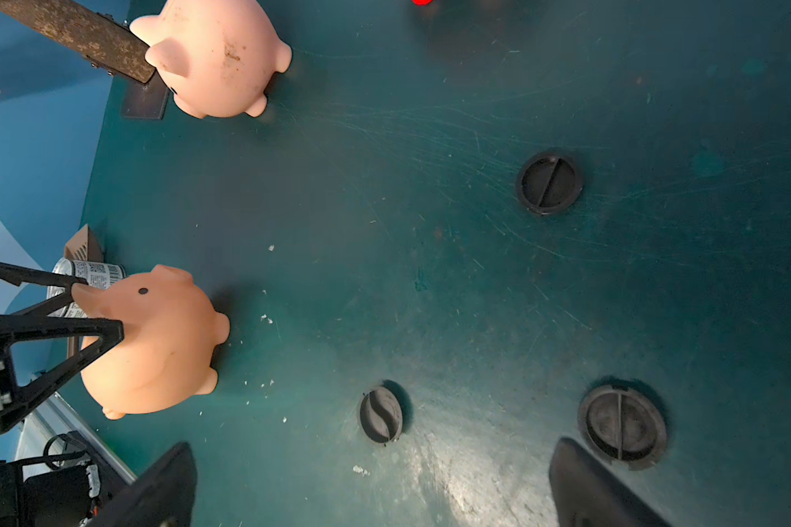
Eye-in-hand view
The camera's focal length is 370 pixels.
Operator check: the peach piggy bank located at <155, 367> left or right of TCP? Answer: left
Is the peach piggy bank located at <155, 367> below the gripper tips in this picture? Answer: no
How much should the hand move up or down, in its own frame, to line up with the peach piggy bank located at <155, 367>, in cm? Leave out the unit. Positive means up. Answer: -12.1
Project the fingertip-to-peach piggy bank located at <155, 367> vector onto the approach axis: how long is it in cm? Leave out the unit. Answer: 16.7
